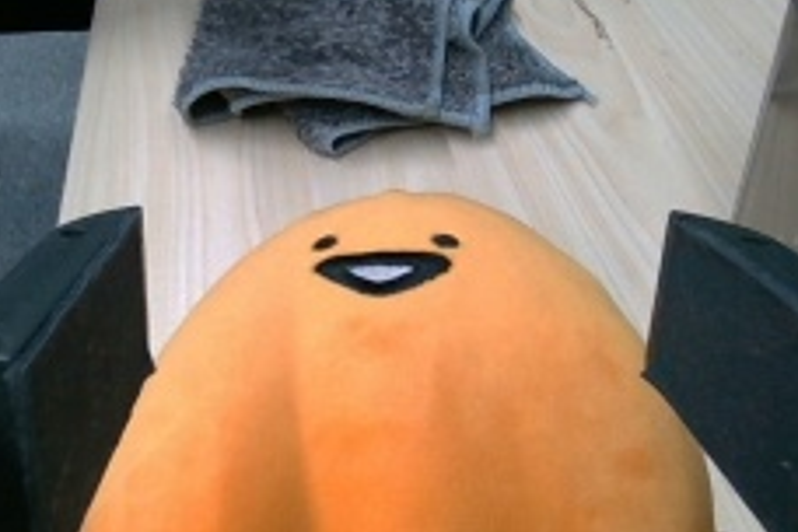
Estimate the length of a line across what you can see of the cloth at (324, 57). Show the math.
True size: about 15.9 cm
Edge pixels: (184, 71), (525, 39)
Size in pixels = sqrt((525 - 184)^2 + (71 - 39)^2) = 342 px
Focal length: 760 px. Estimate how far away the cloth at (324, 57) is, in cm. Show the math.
Depth = focal length * true size / size in pixels = 760 * 15.9 / 342 = 35.3 cm
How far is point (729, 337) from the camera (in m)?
0.083
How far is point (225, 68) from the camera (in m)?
0.330
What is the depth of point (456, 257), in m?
0.161
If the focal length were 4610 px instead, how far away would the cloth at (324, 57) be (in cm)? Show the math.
Depth = focal length * true size / size in pixels = 4610 * 15.9 / 342 = 214.3 cm
